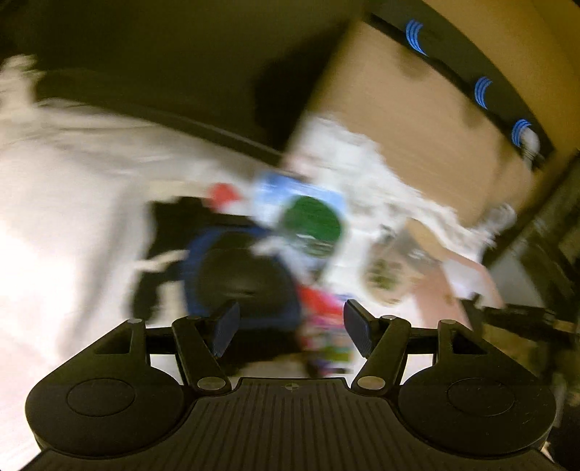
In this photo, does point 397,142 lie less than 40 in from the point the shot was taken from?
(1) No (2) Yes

(2)

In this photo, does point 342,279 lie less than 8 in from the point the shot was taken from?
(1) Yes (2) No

(2)

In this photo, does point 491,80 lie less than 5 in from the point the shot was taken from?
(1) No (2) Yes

(1)

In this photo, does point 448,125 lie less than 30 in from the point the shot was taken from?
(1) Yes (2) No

(1)

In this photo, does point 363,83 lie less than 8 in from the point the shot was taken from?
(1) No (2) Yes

(1)

